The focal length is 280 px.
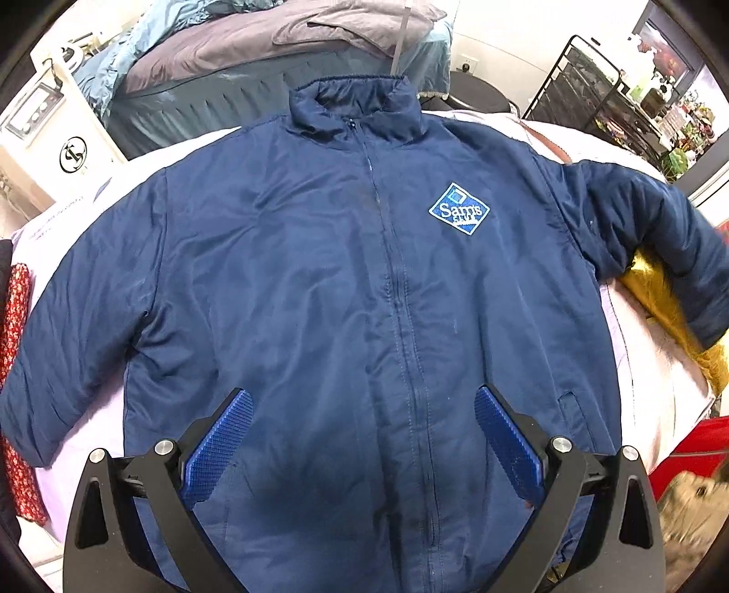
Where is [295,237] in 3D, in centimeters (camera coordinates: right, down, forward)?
(-7.4, -7.6, 29.6)

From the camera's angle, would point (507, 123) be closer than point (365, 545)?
No

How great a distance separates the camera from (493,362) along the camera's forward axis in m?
0.259

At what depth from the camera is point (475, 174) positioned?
33.8 cm

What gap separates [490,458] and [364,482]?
124mm

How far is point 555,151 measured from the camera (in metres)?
0.385

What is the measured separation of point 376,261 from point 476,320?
0.401 ft

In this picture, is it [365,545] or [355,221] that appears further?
[355,221]

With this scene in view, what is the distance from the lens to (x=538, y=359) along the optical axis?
257 mm

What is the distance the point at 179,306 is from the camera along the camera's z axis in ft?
0.797

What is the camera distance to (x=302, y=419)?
0.237 meters

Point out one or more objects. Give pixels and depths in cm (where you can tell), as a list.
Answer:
- black wire rack (606, 91)
- pale cloth-covered table (638, 365)
- yellow garment (675, 315)
- navy blue zip-up jacket (319, 274): 28.5 cm

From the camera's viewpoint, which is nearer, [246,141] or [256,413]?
[256,413]

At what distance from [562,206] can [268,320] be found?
1.332 feet

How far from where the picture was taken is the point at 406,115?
32.7 centimetres

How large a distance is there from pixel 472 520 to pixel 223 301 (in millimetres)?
330

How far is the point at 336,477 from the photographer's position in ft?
0.724

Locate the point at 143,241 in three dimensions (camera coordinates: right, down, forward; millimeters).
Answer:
(-267, -79, 258)
